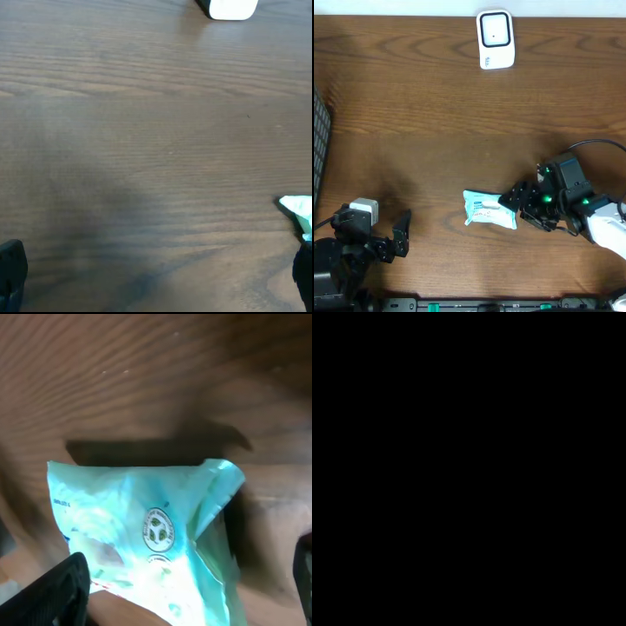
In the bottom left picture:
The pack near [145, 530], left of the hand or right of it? For the pack near [145, 530], it's left.
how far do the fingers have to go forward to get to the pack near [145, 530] 0.9 centimetres from the fingertips.
